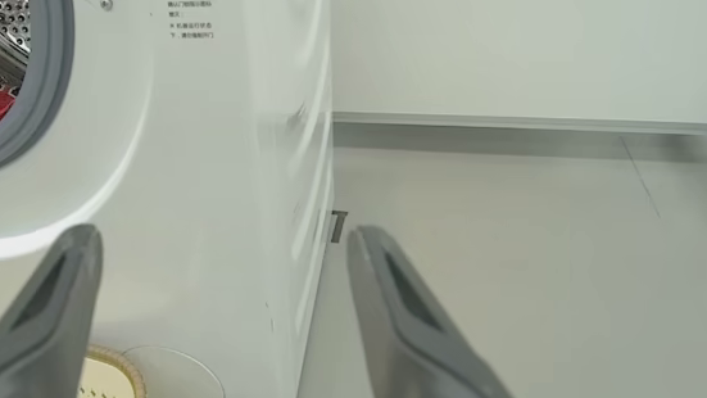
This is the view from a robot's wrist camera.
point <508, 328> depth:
665 millimetres.
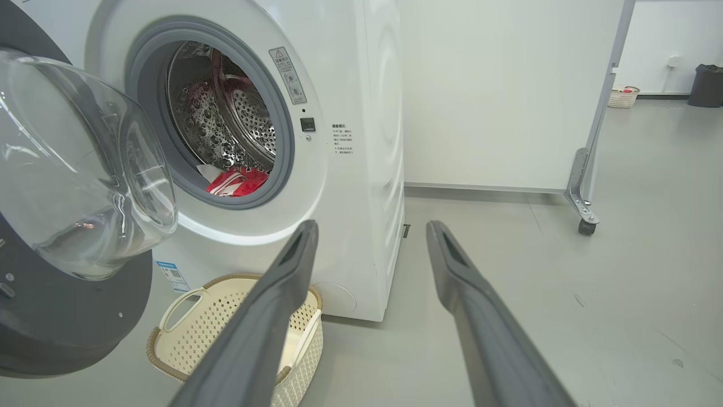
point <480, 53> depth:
702 millimetres.
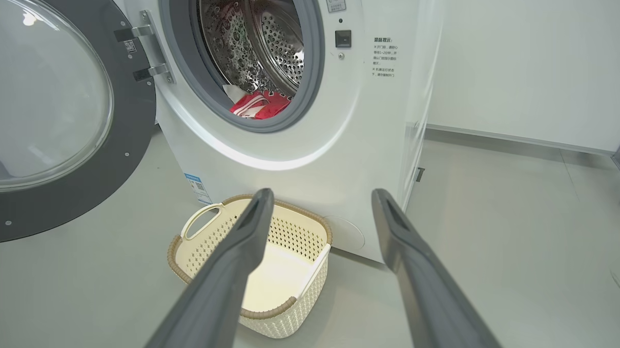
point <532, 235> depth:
483 millimetres.
